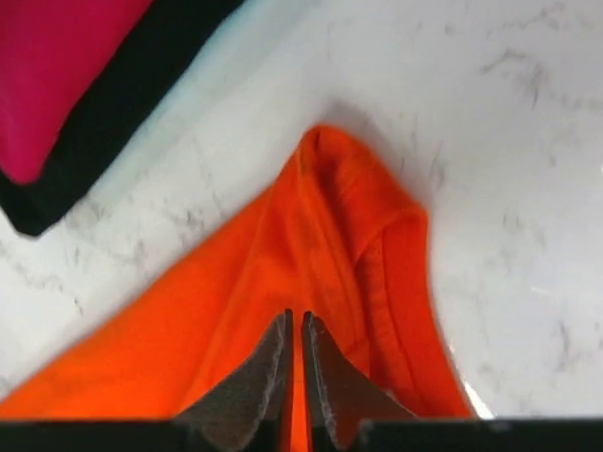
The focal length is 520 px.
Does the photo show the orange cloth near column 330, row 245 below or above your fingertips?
In the photo, the orange cloth near column 330, row 245 is above the fingertips.

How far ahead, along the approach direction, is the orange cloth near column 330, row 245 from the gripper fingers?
Roughly 4.4 centimetres ahead of the tips.

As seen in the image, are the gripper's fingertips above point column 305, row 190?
Nope.

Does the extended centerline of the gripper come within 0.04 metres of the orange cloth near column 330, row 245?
yep

